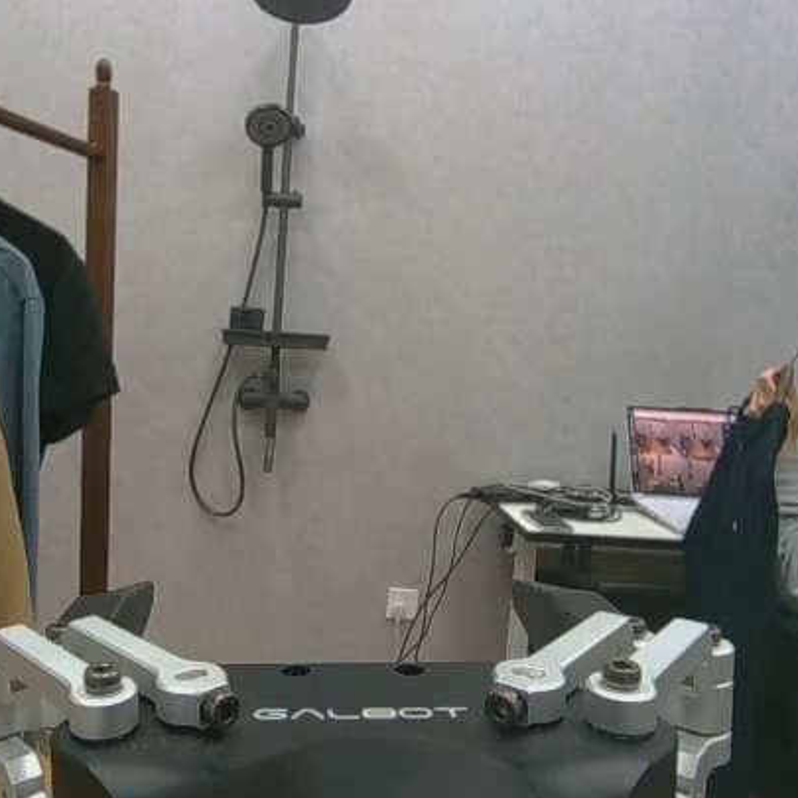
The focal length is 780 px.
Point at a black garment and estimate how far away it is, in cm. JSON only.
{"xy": [79, 373], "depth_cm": 89.1}
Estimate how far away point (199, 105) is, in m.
2.066
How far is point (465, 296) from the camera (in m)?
2.107
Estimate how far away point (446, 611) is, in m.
2.152
